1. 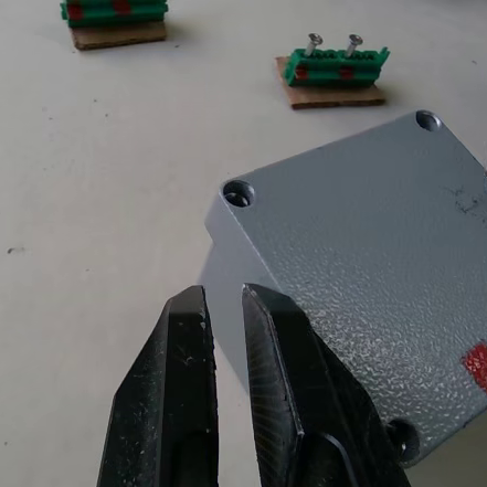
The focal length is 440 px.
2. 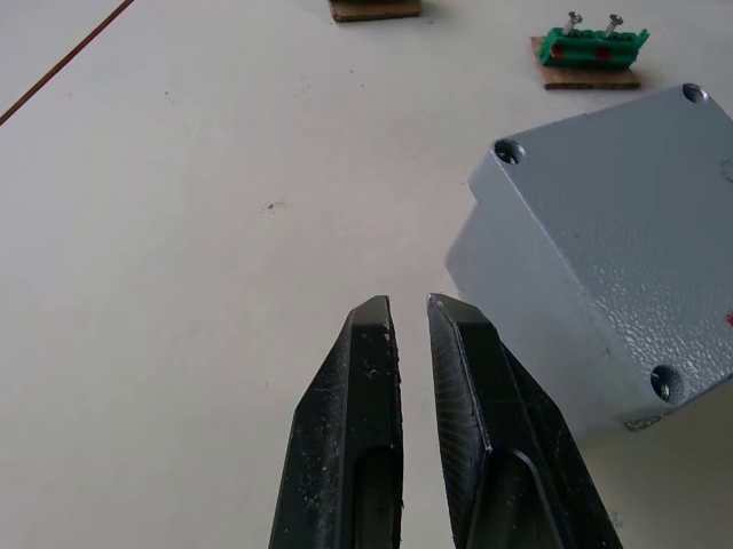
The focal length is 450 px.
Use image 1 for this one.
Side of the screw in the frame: right.
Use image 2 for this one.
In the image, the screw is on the right.
